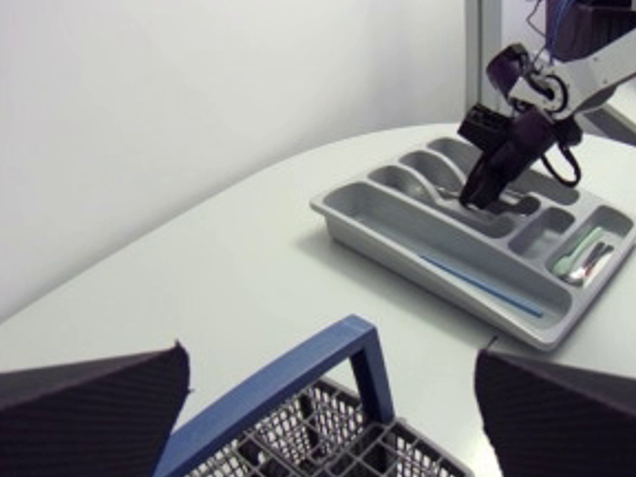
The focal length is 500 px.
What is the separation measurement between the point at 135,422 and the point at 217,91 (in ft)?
2.504

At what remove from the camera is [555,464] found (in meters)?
0.065

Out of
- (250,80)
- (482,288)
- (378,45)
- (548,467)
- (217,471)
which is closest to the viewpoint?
(548,467)

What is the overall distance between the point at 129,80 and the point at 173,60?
79 millimetres

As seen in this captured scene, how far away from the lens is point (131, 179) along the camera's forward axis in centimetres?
72.5

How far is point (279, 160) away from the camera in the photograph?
93.0cm

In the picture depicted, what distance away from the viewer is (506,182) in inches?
23.43

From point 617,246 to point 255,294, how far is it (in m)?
0.470

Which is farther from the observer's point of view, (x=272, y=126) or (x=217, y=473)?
(x=272, y=126)

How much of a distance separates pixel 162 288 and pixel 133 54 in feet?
1.103

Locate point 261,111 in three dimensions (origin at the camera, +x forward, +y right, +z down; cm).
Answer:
(86.1, -10.1, -22.4)

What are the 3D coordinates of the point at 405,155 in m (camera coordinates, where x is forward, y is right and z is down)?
(0.738, 0.131, -0.125)

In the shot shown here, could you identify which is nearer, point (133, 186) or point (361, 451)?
point (361, 451)

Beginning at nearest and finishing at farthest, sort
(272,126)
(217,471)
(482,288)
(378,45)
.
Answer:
(217,471)
(482,288)
(272,126)
(378,45)

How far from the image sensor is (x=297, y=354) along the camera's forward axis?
0.734ft

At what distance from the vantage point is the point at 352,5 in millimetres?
923

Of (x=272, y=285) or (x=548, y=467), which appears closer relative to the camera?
(x=548, y=467)

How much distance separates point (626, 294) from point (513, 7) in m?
1.256

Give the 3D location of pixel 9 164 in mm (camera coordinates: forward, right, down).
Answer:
(576, -415, -97)

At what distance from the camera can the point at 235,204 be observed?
79.4 centimetres

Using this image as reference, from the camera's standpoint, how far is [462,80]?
1305 millimetres

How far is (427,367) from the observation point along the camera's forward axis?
1.548 ft

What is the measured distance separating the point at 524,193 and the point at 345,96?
18.09 inches
